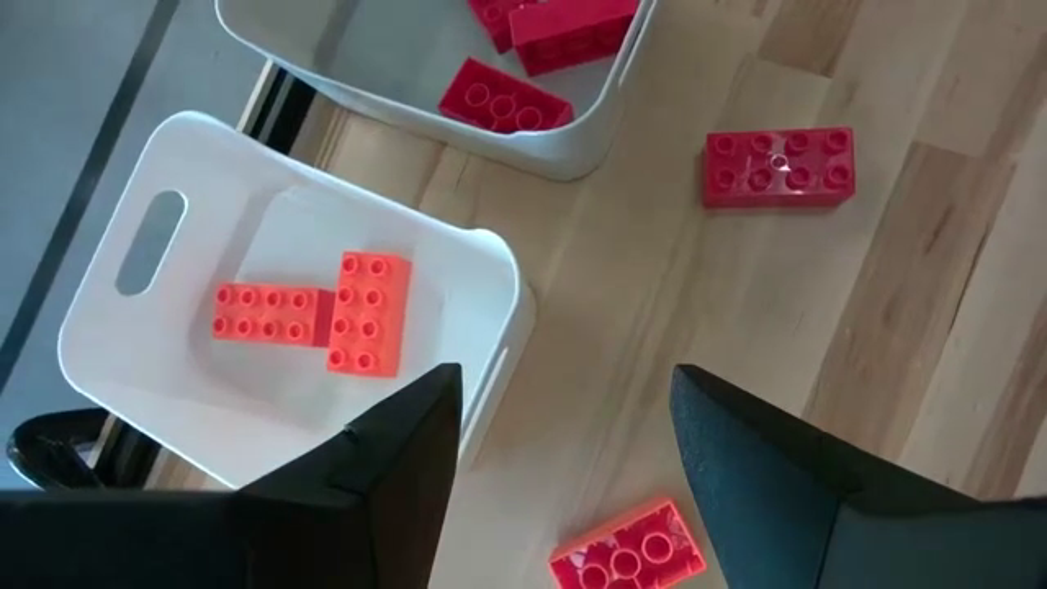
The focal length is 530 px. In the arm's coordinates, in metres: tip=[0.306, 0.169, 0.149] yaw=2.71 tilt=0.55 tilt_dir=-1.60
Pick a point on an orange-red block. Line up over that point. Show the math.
Orange-red block: pixel (630, 553)
Where the gripper would land: (624, 387)
Gap right in the image ≈ 0.001 m
Gap up in the image ≈ -0.074 m
Image right, in the arm's axes = (cos(yaw), sin(yaw)) = (cos(2.71), sin(2.71)) = (-0.908, 0.418)
Image up, in the arm's axes = (-sin(yaw), cos(yaw)) = (-0.418, -0.908)
Move = gap right × image right + gap up × image up = 0.001 × (-0.908, 0.418) + (-0.074) × (-0.418, -0.908) = (0.030, 0.068) m
New position = tip + move = (0.306, 0.169) + (0.030, 0.068) = (0.336, 0.237) m
Length of the move = √(0.030² + 0.068²) = 0.074 m
Lined up before the move (within 0.02 m)? 0.074 ≥ 0.02, so no
